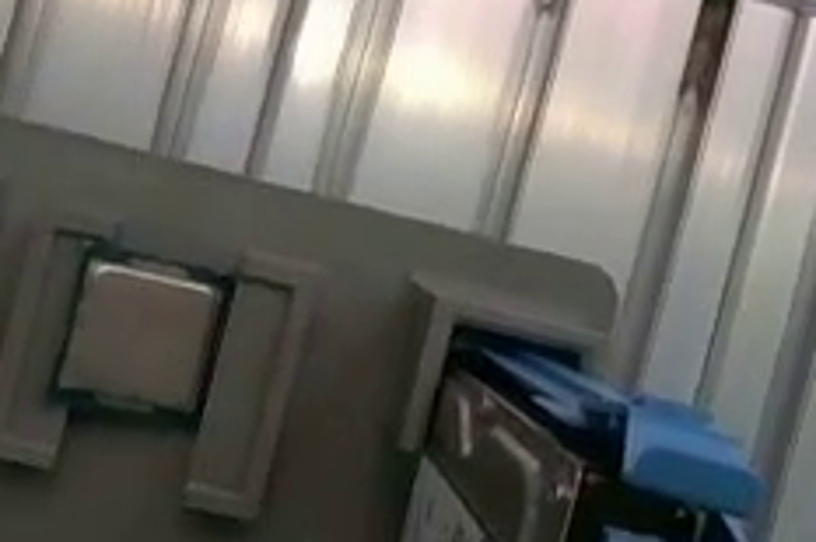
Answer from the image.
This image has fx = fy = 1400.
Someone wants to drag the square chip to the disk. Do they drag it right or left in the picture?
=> Right
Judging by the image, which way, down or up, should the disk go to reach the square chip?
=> Up
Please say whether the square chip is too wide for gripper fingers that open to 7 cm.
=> No
